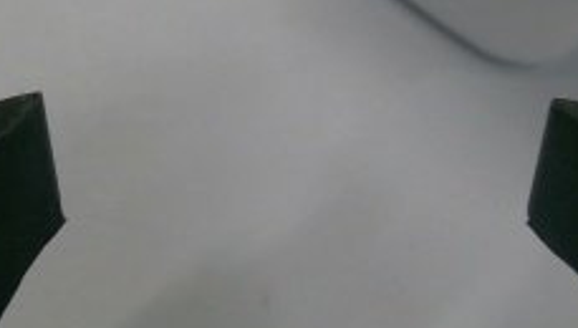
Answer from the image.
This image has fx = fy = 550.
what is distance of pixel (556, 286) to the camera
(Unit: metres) 0.159
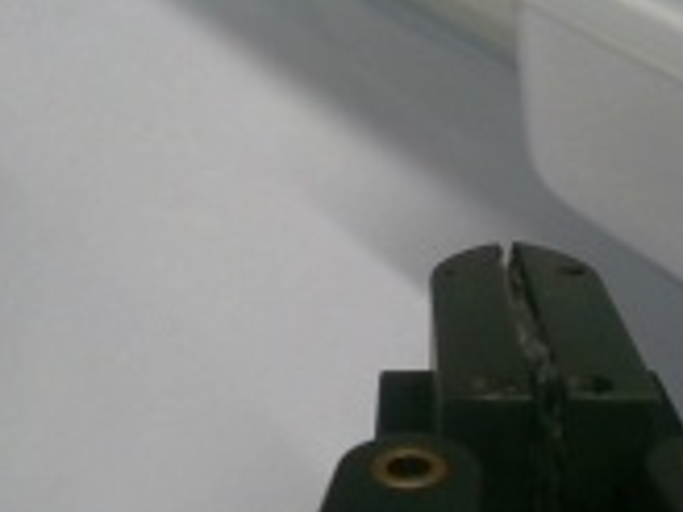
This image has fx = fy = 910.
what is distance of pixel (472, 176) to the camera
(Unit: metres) 0.222
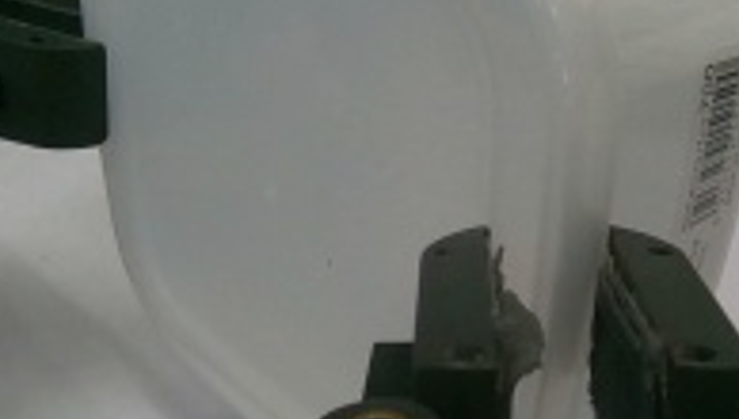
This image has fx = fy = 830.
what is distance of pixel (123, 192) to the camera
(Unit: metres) 0.195
